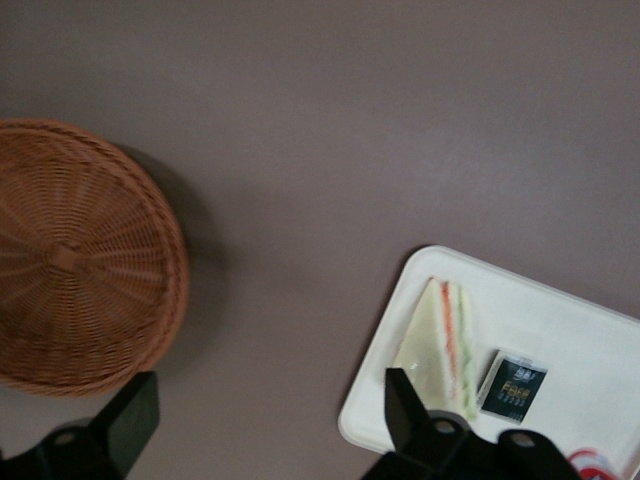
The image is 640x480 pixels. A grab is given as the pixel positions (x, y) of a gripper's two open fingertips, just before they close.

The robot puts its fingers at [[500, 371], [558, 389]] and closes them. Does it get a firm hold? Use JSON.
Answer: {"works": false, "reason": "finger_hits_object"}

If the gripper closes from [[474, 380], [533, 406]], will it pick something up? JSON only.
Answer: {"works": true}

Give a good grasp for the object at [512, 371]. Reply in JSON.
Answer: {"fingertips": [[487, 416], [529, 357]]}

